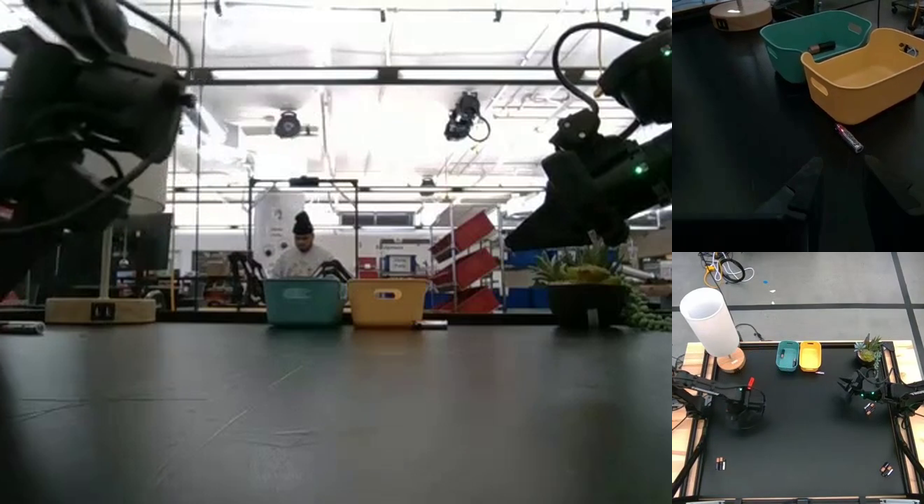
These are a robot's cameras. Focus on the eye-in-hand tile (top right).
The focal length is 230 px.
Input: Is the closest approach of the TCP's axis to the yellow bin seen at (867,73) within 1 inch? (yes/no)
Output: No.
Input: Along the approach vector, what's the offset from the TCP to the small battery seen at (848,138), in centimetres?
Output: Something like 12.6 centimetres.
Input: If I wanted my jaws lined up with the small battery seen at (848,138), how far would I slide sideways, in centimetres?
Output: 2.3 centimetres to the right to line up with the small battery seen at (848,138).
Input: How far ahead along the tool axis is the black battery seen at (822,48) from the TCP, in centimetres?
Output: The black battery seen at (822,48) is 33.1 centimetres ahead.
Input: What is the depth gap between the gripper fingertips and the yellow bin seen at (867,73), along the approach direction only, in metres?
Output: The yellow bin seen at (867,73) is 0.252 metres ahead.
